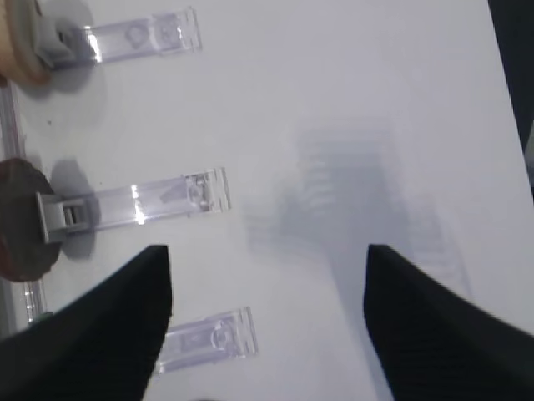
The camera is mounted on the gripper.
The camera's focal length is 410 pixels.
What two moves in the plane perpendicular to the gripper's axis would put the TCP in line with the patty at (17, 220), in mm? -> left 168 mm, then down 54 mm
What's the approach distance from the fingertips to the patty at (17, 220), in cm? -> 14.4 cm
